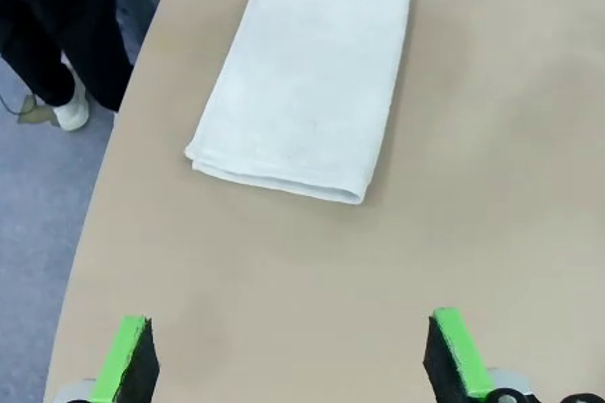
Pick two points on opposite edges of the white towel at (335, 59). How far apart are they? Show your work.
Actual span ≈ 17.6 cm
Opposite edges: (235, 34), (395, 74)
Apparent span = √((395 - 235)² + (74 - 34)²) = 165 px
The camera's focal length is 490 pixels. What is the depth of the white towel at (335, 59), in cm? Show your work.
Distance from the camera = focal length × actual span / apparent span = 490 × 17.6 / 165 = 52.3 cm
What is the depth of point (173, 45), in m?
0.517
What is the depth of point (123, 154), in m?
0.478
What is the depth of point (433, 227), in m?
0.433
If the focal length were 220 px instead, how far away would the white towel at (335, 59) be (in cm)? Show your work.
Distance from the camera = focal length × actual span / apparent span = 220 × 17.6 / 165 = 23.5 cm
